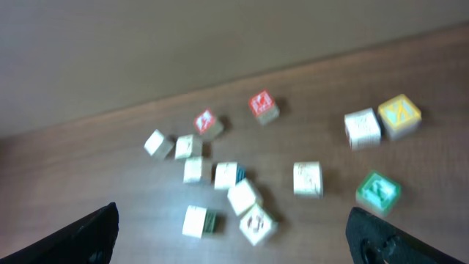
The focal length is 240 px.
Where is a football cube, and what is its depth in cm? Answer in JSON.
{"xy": [230, 172], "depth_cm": 31.5}
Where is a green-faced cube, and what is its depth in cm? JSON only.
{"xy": [378, 191], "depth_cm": 23.7}
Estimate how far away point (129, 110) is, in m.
0.508
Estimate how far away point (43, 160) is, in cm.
57.7
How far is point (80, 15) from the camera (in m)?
0.295
